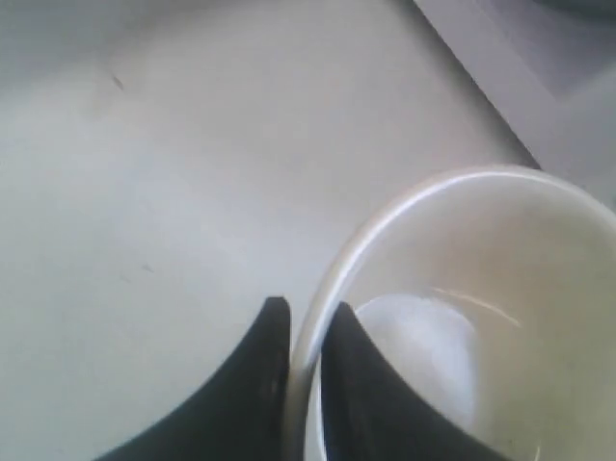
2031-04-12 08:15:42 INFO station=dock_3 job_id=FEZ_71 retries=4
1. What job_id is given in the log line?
The job_id is FEZ_71.
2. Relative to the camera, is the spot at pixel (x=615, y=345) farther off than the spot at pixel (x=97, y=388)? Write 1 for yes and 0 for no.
0
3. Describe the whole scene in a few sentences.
A pale, cream-coloured round container, like a cup or bowl, sits at the lower right, and its inside looks empty. Two dark pointed gripper fingers come up from the bottom edge, one on each side of its rim. The surface around it is plain light grey with a few faint marks, and there is a greyish object in the top right corner.
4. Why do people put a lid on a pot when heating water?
A lid keeps the heat in, so the water boils sooner.
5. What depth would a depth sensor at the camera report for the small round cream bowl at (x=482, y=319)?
159 mm.
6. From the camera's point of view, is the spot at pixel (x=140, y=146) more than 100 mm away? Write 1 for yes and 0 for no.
1
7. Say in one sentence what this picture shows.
A close, blurry view of a pale round cup or bowl on a light grey surface, with dark gripper fingers at its rim.
